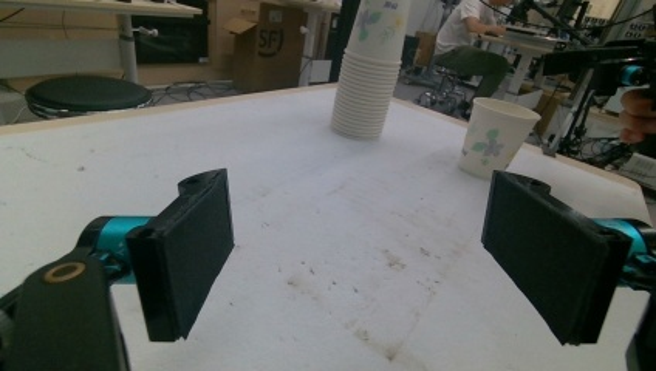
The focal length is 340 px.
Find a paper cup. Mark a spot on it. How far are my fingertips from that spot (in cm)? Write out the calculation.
Where the fingertips would meet: at (358, 203), depth ≈ 11.2 cm
Paper cup: at (497, 138), depth ≈ 36.3 cm
Forward = object depth - fingertip depth = 36.3 - 11.2 = 25.1 cm
Right of the fingertips ≈ 17.5 cm
Down from the fingertips ≈ -5.6 cm
Straight-line distance = √(forward² + right² + down²) = √(25.1² + 17.5² + (-5.6)²) = 31.1 cm
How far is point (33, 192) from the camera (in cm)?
23.4
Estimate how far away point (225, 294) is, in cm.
18.6
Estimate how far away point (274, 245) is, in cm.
23.0
